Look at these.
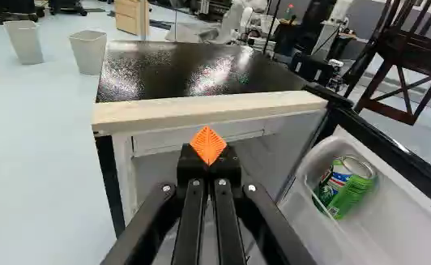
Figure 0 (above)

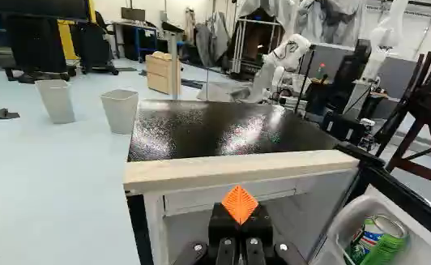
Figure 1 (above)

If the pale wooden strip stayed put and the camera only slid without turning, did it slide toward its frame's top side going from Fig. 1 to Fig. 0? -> no
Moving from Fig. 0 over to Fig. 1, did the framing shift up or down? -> up
